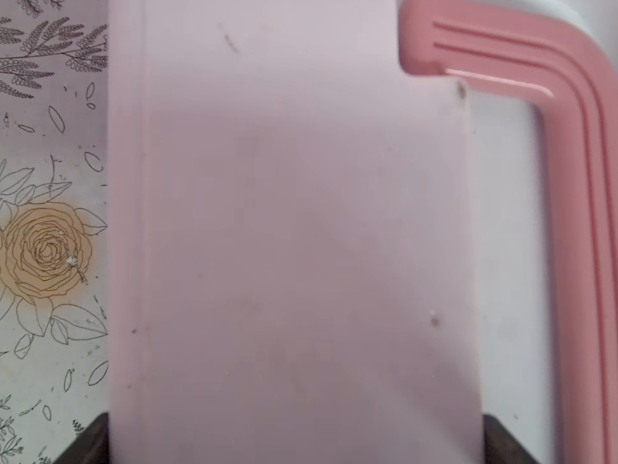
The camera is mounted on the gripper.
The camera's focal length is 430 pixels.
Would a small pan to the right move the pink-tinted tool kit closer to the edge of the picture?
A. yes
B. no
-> B
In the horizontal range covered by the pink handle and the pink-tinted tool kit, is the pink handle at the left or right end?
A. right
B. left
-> A
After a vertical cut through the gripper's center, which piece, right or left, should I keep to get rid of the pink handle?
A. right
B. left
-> B
